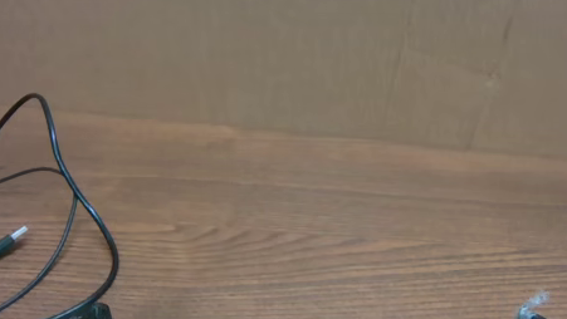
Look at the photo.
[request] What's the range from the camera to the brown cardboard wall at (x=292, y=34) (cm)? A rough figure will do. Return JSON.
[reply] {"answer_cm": 57}
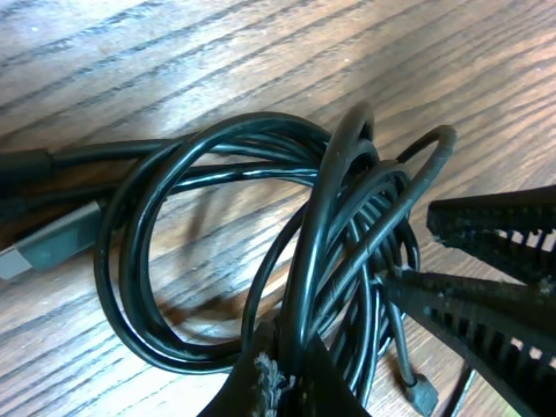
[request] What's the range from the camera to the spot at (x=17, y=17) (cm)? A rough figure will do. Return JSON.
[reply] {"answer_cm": 9}
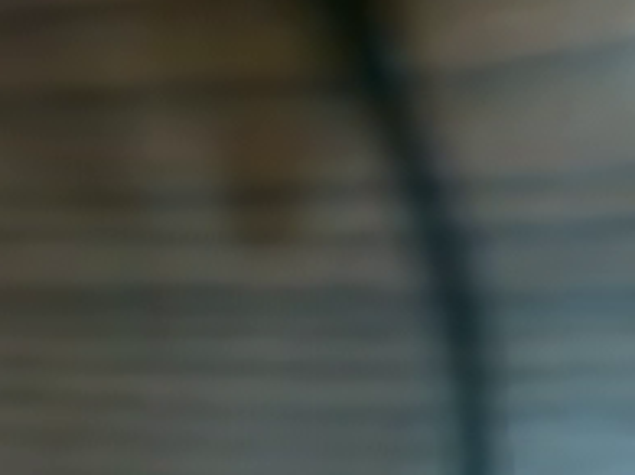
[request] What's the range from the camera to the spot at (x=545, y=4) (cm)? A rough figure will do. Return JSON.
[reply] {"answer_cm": 10}
